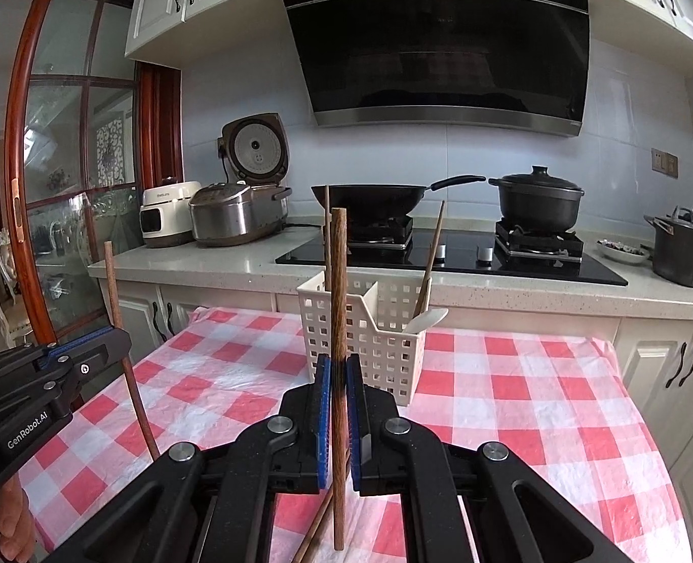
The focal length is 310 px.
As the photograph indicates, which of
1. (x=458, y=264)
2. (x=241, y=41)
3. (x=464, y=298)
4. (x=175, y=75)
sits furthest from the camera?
(x=175, y=75)

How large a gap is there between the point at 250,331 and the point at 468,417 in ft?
1.374

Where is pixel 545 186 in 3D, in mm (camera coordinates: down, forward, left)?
(-216, 582, -450)

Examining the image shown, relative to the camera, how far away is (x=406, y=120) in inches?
35.23

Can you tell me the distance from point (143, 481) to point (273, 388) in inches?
14.92

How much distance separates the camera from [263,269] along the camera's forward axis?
0.647 m

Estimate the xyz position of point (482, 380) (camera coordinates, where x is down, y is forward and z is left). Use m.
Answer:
(0.140, 0.403, -0.195)

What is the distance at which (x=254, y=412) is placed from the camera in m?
0.360

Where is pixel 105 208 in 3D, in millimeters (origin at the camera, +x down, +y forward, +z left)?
(-334, 1069, 1072)

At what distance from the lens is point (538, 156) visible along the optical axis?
2.863 ft

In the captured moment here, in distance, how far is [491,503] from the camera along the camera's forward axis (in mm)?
52

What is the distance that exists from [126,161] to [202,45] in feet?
2.033

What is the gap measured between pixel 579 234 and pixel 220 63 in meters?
1.598

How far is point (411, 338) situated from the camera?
13.02 inches

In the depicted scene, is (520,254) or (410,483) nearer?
(410,483)

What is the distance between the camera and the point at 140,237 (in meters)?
1.310

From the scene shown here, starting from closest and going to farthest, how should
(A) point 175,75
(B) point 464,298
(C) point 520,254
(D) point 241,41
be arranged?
(B) point 464,298, (C) point 520,254, (D) point 241,41, (A) point 175,75

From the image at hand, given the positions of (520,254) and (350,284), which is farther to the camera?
(520,254)

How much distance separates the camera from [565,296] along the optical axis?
452 mm

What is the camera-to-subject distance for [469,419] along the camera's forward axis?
0.332 m

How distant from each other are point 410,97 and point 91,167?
124.1 centimetres

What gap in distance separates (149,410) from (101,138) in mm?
1249

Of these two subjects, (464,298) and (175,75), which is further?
(175,75)
